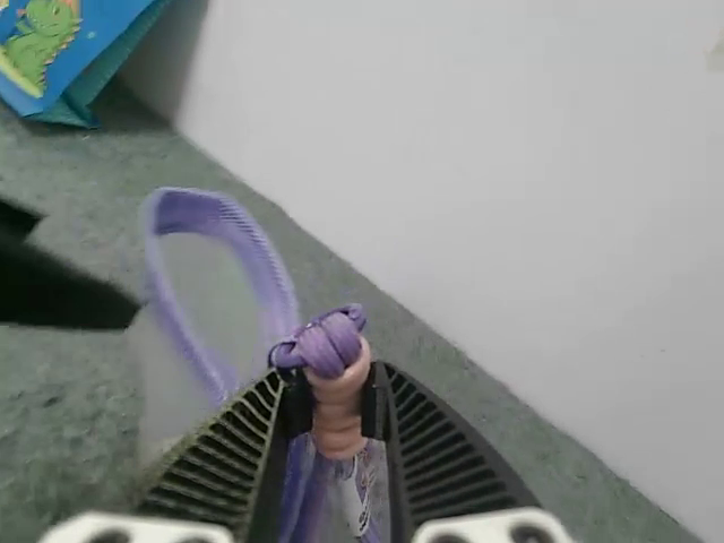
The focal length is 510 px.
Comparing the spot at 549,242 with the spot at 67,287, the object at greater depth is the spot at 549,242.
Depth-wise, of the spot at 668,239 and the spot at 186,72, the nearer is the spot at 668,239.
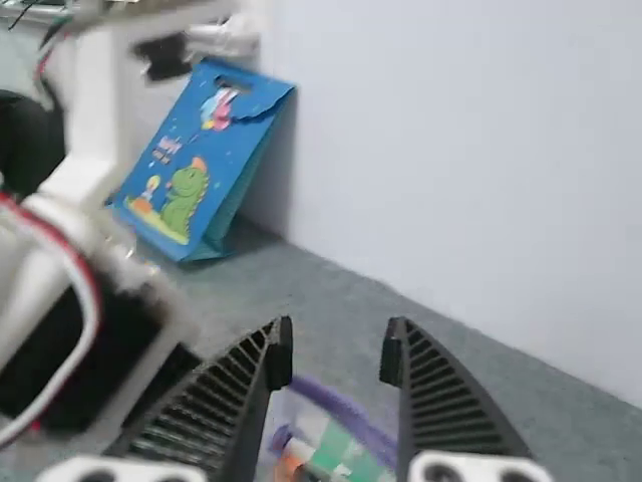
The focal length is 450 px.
Comparing the spot at 196,207 with the spot at 317,337, the object at greater depth is the spot at 196,207.
Depth-wise, of the spot at 324,280 and the spot at 561,210, the nearer is the spot at 561,210.
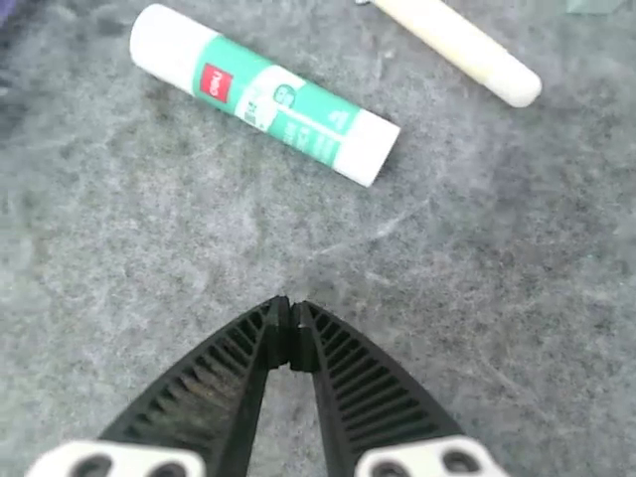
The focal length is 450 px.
Comparing the spot at 398,410 with the spot at 189,299, the object at greater depth is the spot at 189,299.
